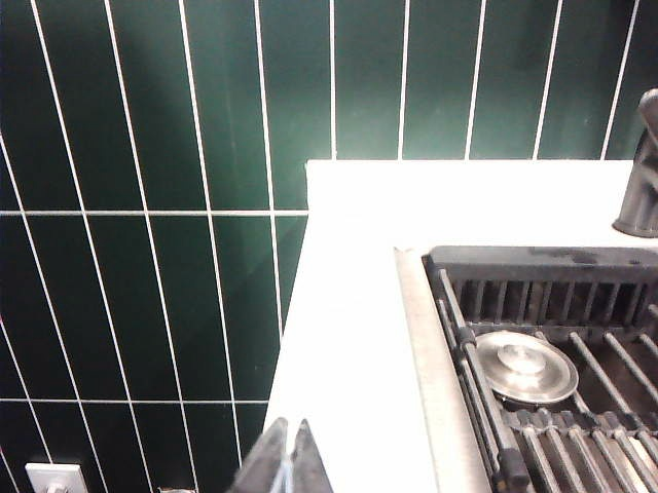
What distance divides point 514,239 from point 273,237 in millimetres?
281

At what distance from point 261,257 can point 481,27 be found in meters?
0.36

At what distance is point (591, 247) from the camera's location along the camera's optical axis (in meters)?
0.44

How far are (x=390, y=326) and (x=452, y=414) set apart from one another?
0.09 m

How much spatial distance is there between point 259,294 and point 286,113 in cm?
23.7

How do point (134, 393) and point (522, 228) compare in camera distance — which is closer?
point (522, 228)

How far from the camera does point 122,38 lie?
0.49 m

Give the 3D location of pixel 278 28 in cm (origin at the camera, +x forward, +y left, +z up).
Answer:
(48.4, 6.2, 22.7)

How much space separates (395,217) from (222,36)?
26.6 cm

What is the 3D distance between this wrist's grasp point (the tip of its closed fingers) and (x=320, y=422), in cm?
16.8

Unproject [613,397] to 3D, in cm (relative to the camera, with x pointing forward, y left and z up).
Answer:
(36.4, -21.4, -11.7)

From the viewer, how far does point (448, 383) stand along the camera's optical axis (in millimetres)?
274

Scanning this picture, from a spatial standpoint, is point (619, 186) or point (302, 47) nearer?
point (302, 47)

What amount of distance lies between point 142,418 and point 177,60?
1.712 ft

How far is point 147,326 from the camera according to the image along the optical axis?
642 millimetres

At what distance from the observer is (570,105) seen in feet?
1.68

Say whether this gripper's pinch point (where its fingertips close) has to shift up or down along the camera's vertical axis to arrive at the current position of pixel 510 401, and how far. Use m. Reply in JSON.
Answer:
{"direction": "down", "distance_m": 0.077}

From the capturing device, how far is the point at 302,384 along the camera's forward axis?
0.28m

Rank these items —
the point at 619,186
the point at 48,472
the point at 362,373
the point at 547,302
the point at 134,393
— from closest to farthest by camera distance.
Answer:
the point at 362,373 → the point at 547,302 → the point at 619,186 → the point at 134,393 → the point at 48,472

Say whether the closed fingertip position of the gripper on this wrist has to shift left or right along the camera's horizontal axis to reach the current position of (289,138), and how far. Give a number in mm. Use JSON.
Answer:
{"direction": "left", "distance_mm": 46}

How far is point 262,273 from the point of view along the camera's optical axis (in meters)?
0.60

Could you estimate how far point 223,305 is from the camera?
62.6 centimetres

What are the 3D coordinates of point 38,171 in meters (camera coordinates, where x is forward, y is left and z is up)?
(0.553, 0.353, 0.091)

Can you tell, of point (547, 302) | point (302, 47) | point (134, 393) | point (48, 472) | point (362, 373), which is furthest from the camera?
point (48, 472)

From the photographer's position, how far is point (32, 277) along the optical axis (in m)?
0.61

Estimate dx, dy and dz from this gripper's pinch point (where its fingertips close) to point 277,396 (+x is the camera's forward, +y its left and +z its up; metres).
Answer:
(0.176, 0.026, -0.049)

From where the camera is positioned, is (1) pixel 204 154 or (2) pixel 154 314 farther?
(2) pixel 154 314
